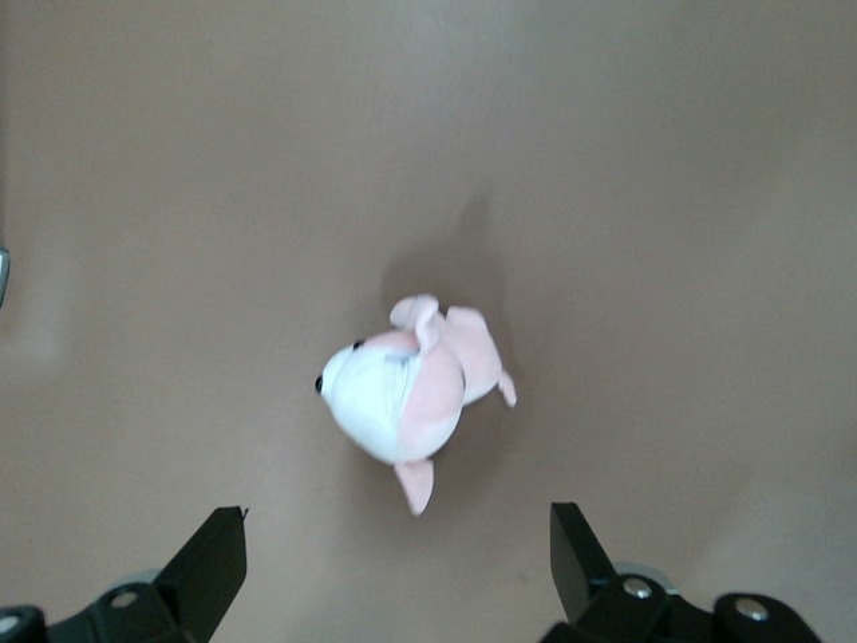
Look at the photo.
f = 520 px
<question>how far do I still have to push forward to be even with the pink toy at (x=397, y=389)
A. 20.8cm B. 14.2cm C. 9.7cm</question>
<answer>A. 20.8cm</answer>
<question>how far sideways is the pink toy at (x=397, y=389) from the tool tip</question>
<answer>left 1.2cm</answer>
